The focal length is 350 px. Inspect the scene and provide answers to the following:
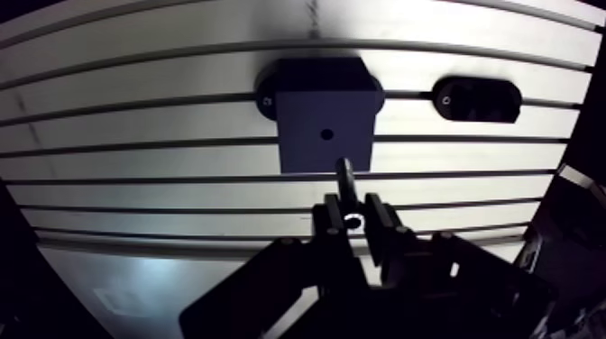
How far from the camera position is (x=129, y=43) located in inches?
11.13

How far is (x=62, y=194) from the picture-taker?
407 mm

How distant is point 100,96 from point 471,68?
37.4 cm

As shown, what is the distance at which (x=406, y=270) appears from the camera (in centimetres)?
10.9

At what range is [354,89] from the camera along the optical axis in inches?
9.56

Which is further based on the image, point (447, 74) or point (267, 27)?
point (447, 74)

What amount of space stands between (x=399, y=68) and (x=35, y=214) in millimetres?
547

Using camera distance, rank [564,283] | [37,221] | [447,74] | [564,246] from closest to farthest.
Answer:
[447,74], [37,221], [564,246], [564,283]

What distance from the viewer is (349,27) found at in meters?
0.275

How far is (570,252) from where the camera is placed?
2061 mm

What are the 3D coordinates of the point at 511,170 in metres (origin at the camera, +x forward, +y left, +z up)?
(0.373, -0.280, 0.003)

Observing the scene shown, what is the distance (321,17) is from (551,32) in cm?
24.1

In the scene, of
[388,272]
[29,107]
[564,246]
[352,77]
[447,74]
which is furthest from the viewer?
[564,246]

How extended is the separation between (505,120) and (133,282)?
1.855ft

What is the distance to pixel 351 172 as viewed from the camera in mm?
194

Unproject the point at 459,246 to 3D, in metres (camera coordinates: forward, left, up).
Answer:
(0.122, -0.067, -0.029)

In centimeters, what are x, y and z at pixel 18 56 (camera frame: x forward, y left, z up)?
(28.0, 30.1, 12.9)

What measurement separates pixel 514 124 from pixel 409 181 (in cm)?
14.2

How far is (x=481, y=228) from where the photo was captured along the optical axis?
43.6 centimetres

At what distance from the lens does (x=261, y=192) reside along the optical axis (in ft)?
1.294

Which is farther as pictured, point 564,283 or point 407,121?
point 564,283

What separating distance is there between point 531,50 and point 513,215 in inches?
9.71

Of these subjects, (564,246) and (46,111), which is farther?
(564,246)
